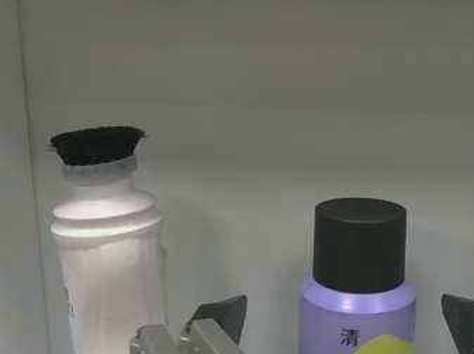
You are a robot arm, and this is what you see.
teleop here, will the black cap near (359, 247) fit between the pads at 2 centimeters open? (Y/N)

N

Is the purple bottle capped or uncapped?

The purple bottle is capped.

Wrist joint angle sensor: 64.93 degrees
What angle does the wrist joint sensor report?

The wrist joint sensor reports 64.93 degrees.

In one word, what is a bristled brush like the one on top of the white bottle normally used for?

Scrubbing

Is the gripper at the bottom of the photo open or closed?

It is open.

